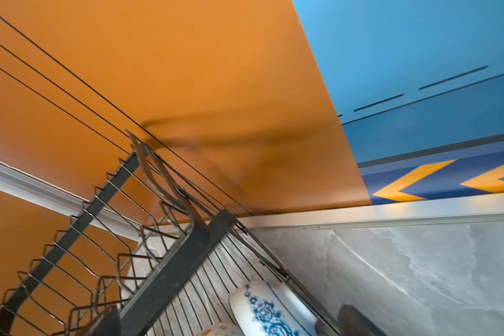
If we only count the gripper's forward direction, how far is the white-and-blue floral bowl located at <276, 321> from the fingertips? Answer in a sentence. That'd be 7.1 cm.
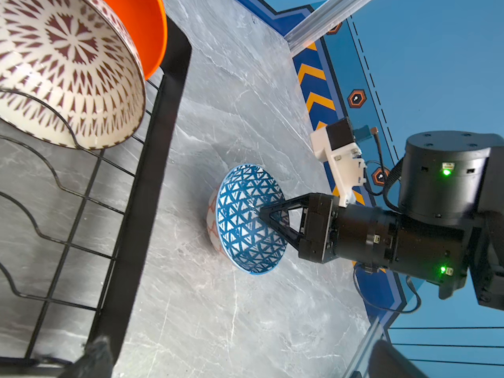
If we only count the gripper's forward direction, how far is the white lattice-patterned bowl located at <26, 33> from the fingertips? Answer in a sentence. That'd be 15.6 cm.
